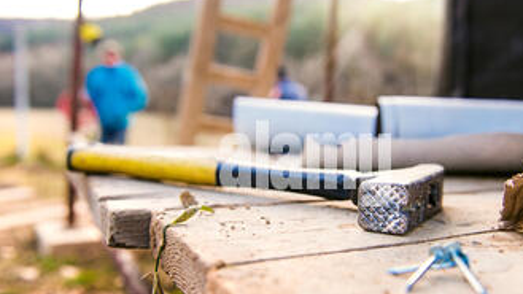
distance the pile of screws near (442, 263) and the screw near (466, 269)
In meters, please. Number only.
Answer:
0.020
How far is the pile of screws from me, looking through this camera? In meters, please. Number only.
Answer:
0.390
